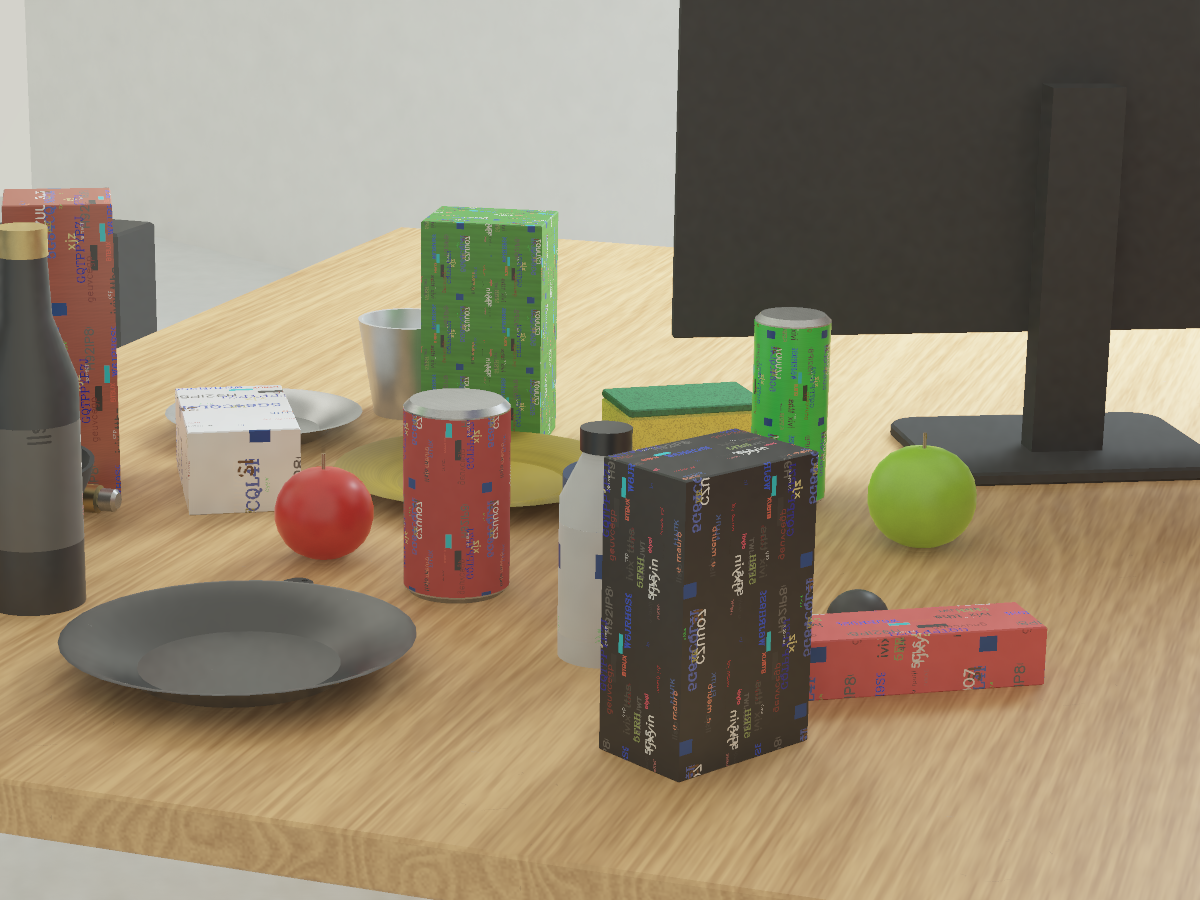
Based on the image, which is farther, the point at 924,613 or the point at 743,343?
the point at 743,343

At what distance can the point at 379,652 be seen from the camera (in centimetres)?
147.4

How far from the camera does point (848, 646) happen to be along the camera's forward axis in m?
1.445

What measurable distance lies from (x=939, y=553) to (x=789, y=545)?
39.6cm

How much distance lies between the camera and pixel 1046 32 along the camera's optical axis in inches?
74.38

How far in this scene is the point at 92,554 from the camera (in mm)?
1691

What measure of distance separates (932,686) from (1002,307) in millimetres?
542

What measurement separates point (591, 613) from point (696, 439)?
16.4 cm

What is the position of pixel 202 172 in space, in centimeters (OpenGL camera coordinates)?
(-94.0, 65.6, -618.4)

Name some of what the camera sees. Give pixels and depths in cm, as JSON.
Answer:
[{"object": "box", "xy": [235, 447], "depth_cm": 177.4}]

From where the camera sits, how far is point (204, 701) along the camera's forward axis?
4.632 ft

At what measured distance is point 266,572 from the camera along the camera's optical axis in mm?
1660

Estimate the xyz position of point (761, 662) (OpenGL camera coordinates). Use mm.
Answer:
(84, -110, -1353)

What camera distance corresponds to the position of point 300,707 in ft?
4.679

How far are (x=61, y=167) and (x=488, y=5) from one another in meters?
1.702

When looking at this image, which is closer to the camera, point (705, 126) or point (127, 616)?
point (127, 616)

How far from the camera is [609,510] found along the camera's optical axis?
133.6cm

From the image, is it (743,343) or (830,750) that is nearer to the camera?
(830,750)
